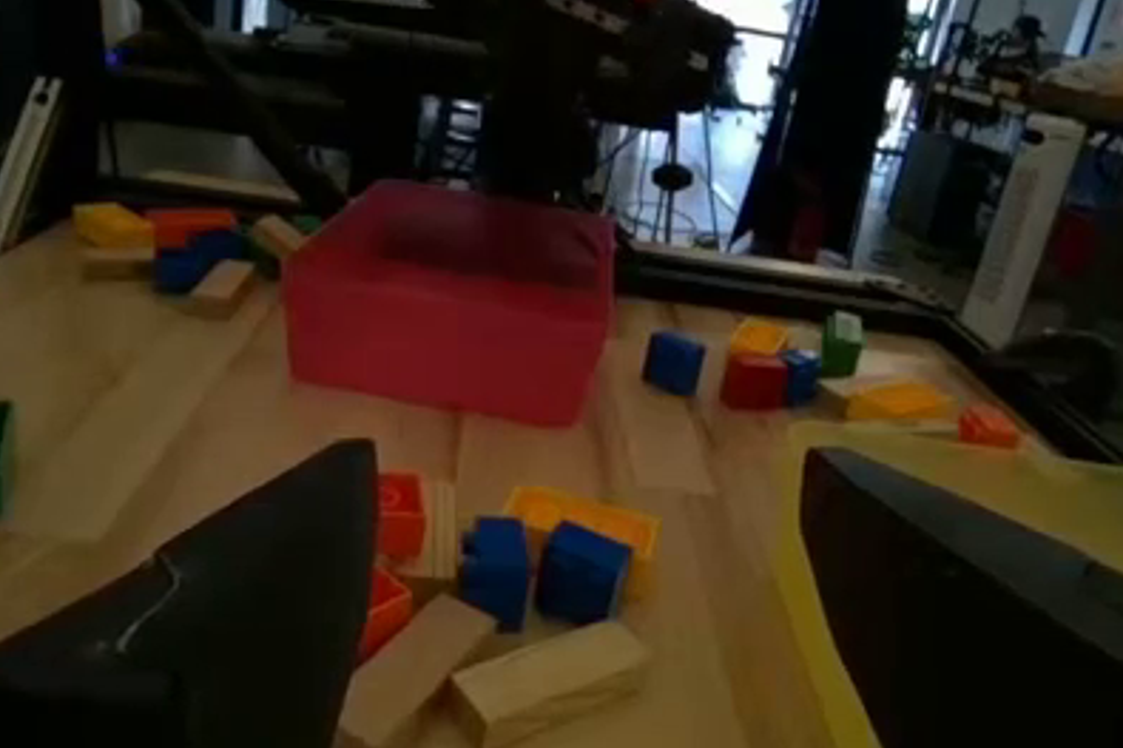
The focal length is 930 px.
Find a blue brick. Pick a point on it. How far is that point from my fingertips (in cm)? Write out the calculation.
Where the fingertips would meet: pixel (604, 479), depth ≈ 10.9 cm
Blue brick: pixel (581, 584), depth ≈ 35.2 cm
Forward = object depth - fingertip depth = 35.2 - 10.9 = 24.3 cm
Right of the fingertips ≈ 1.5 cm
Down from the fingertips ≈ 8.1 cm
Straight-line distance = √(forward² + right² + down²) = √(24.3² + 1.5² + 8.1²) = 25.7 cm
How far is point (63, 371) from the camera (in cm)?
49.7
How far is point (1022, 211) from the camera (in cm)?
289.8
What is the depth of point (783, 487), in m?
0.475
